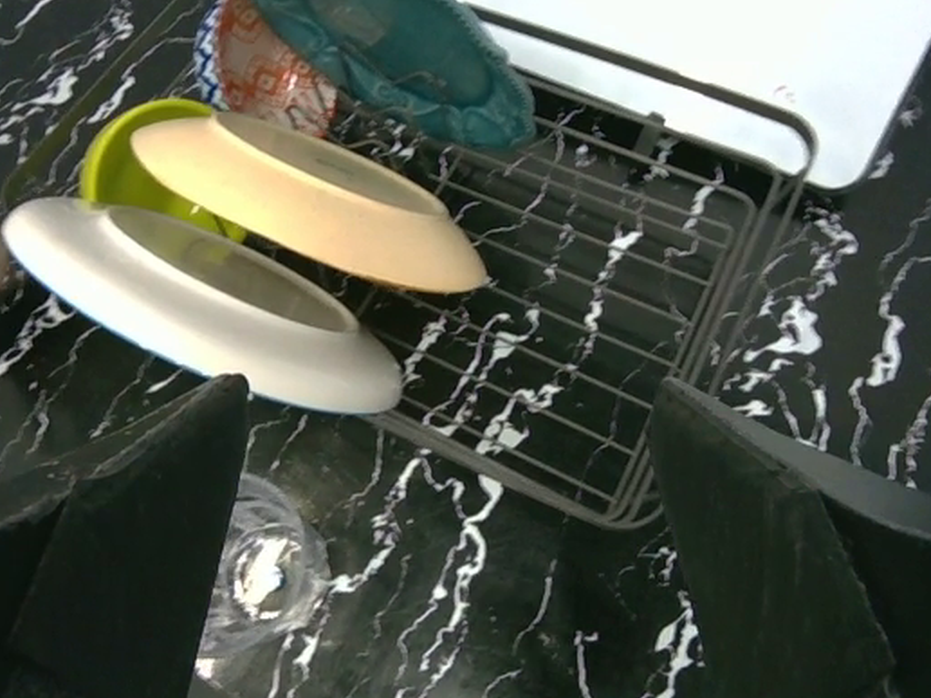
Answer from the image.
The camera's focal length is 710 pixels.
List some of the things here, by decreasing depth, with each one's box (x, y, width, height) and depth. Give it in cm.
clear glass cup: [198, 474, 132, 184], 40.8 cm
yellow-green bowl: [79, 99, 168, 143], 40.0 cm
beige plate: [132, 112, 353, 180], 32.1 cm
white plate: [4, 198, 398, 217], 28.4 cm

